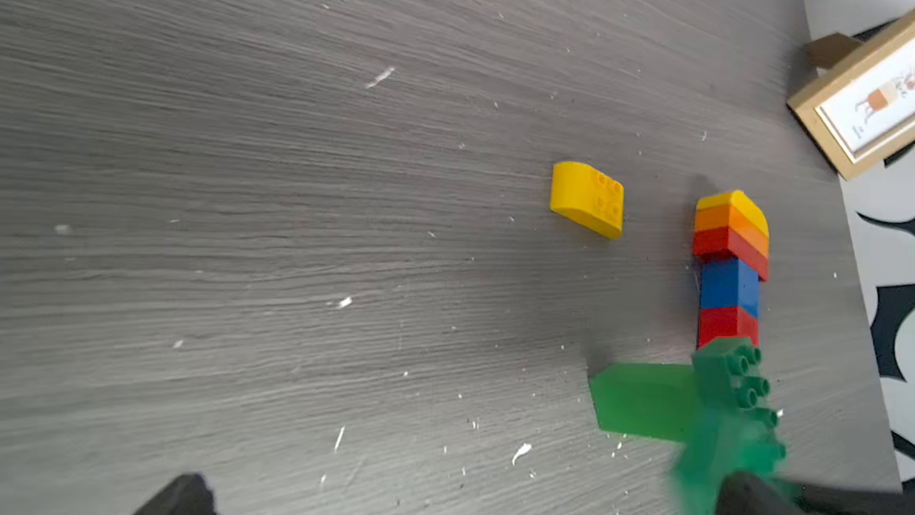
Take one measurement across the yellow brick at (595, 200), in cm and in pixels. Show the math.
Actual size ≈ 5.6 cm
Edge pixels: (552, 179), (623, 214)
Apparent size = sqrt((623 - 552)^2 + (214 - 179)^2) = 79 px
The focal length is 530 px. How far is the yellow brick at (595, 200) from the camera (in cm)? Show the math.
Depth = focal length * actual size / apparent size = 530 * 5.6 / 79 = 37.6 cm
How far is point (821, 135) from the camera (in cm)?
65.8
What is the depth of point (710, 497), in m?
0.174
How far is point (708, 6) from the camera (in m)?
0.563
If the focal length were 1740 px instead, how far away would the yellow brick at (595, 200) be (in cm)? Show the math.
Depth = focal length * actual size / apparent size = 1740 * 5.6 / 79 = 123.3 cm
